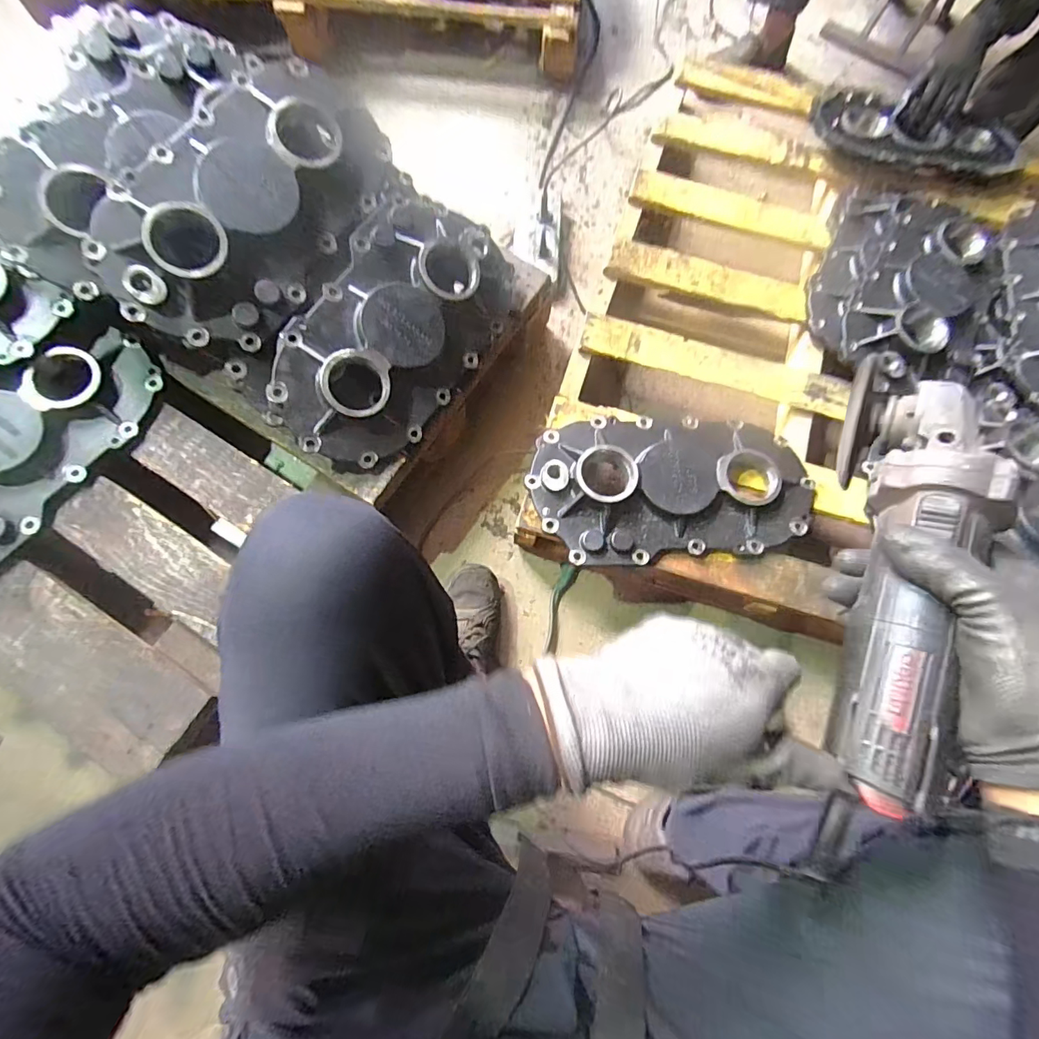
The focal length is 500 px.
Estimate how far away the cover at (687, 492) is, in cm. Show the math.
Endpoints: (525, 488), (814, 488)
Real size ≈ 41.9 cm
Size in the image = 814 - 525 = 289 px
Depth = focal length * real size / size in the image = 500 * 41.9 / 289 = 72.5 cm
